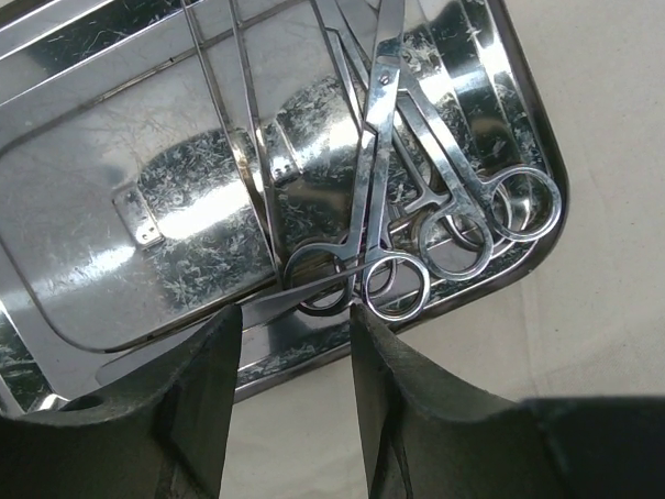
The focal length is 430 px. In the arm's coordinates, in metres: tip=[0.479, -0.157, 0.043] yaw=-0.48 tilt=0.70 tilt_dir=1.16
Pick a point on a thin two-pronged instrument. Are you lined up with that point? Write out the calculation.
Thin two-pronged instrument: pixel (253, 123)
Going straight down, the gripper lands at: (301, 292)
Gap right in the picture: about -0.018 m
Gap up in the picture: about 0.065 m
Picture right, in the arm's axes = (cos(yaw), sin(yaw)) = (cos(-0.48), sin(-0.48)) = (0.887, -0.462)
Picture up, in the arm's axes = (-sin(yaw), cos(yaw)) = (0.462, 0.887)
Move = gap right * picture right + gap up * picture up = -0.018 * (0.887, -0.462) + 0.065 * (0.462, 0.887) = (0.014, 0.066) m
New position = tip + move = (0.479, -0.157) + (0.014, 0.066) = (0.493, -0.091) m
Length of the move = sqrt(0.014^2 + 0.066^2) = 0.067 m
Lined up (within 0.02 m)? 0.067 >= 0.02, so no
